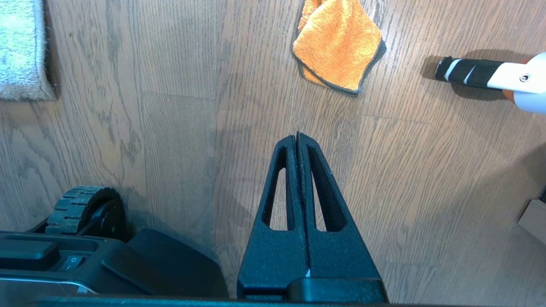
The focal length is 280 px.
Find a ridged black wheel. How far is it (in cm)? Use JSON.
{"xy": [84, 198], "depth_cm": 44.5}
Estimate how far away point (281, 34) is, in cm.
42.6
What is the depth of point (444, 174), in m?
0.503
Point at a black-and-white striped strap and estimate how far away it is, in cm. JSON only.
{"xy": [465, 71], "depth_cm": 36.7}
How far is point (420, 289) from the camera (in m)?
0.602
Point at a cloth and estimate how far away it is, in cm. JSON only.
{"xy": [338, 41], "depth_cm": 39.1}
